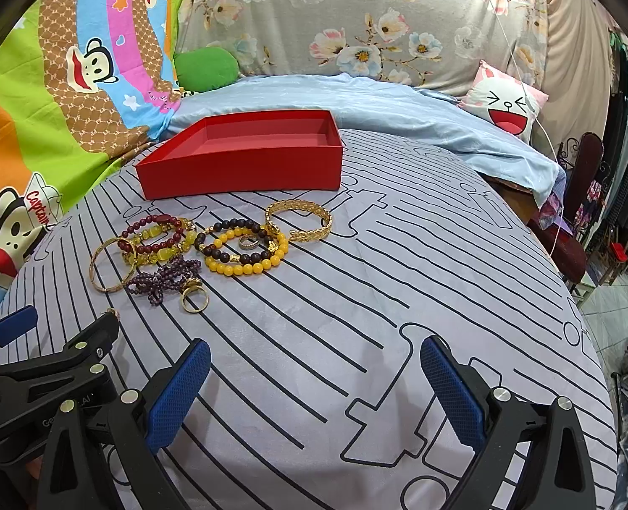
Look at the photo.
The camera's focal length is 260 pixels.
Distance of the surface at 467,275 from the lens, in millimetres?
187 mm
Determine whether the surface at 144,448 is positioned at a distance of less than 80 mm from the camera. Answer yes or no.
yes
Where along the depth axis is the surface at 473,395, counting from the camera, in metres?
0.063 m
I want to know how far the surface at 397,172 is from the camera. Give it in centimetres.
32.7 cm
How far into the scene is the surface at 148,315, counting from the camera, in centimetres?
15.5 cm
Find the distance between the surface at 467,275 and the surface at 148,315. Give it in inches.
9.8 in
